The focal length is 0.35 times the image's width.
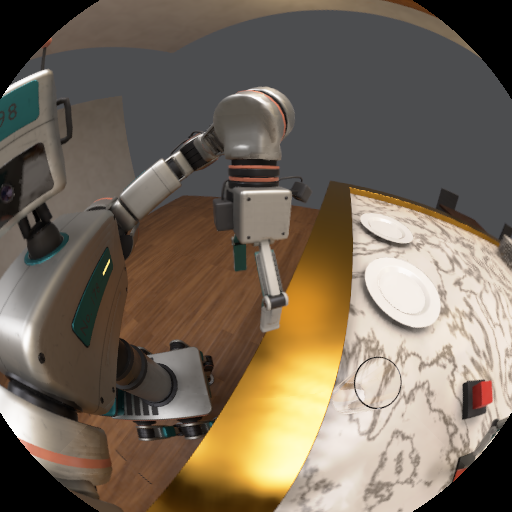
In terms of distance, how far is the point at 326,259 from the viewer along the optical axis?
0.44m

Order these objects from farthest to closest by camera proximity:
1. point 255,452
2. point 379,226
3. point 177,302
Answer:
point 177,302, point 379,226, point 255,452

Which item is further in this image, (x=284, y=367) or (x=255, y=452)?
(x=284, y=367)

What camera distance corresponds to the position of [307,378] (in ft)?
0.73

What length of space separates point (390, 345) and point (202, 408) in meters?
0.62

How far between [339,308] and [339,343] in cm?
7.8

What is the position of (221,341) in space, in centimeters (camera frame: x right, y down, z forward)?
(-26.1, 64.7, 124.7)

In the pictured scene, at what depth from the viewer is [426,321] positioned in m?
0.27

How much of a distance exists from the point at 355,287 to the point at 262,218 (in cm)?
35.3

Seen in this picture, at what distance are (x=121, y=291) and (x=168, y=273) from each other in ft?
5.48

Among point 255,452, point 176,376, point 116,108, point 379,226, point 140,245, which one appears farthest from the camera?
point 116,108

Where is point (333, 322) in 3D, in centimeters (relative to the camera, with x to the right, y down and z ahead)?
(14.3, 12.3, 29.8)

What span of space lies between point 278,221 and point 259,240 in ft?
0.10

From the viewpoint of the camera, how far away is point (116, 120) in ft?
10.08

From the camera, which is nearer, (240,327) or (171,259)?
(240,327)

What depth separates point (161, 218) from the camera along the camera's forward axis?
321.0cm

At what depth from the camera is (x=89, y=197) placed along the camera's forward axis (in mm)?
3284

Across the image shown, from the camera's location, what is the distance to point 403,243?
0.55m

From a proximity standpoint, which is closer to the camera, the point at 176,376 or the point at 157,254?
the point at 176,376

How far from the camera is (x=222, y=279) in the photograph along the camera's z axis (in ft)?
5.88

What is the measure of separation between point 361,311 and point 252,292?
133.0 centimetres

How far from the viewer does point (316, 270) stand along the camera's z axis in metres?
0.41

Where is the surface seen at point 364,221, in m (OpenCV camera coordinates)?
(0.458, -0.145, 0.659)
